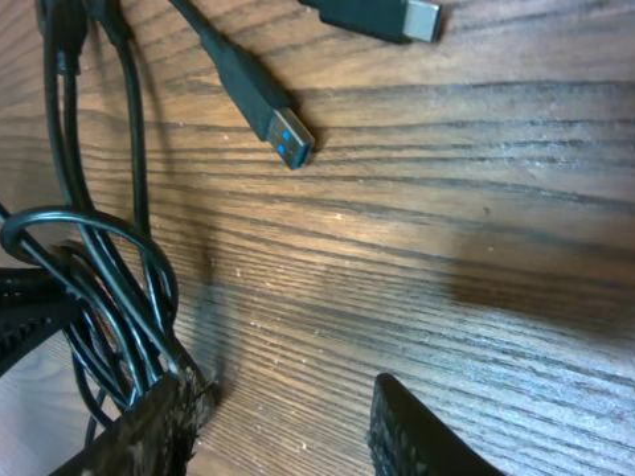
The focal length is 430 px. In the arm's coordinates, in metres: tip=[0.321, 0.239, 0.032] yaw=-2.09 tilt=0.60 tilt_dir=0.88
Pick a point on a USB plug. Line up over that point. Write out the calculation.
USB plug: pixel (412, 25)
Spot straight below the gripper: (368, 316)
Offset right in the picture ≈ 0.007 m
Offset up in the picture ≈ 0.078 m
Picture right, in the arm's axes = (cos(yaw), sin(yaw)) = (cos(-2.09), sin(-2.09)) = (-0.496, -0.868)
Picture up, in the arm's axes = (-sin(yaw), cos(yaw)) = (0.868, -0.496)
Move = offset right × picture right + offset up × picture up = 0.007 × (-0.496, -0.868) + 0.078 × (0.868, -0.496) = (0.064, -0.045) m
New position = tip + move = (0.321, 0.239) + (0.064, -0.045) = (0.385, 0.194) m
Length of the move = √(0.064² + (-0.045)²) = 0.078 m
Lined up to begin with (within 0.02 m)? 0.078 ≥ 0.02, so no
